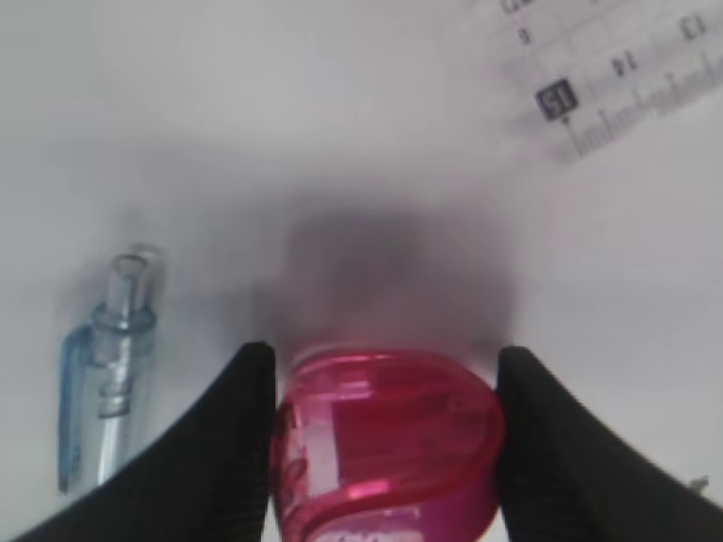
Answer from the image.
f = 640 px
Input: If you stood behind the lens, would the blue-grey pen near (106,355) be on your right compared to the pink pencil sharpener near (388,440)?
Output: No
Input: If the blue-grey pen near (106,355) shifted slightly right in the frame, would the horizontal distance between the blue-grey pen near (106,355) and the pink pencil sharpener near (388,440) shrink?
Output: Yes
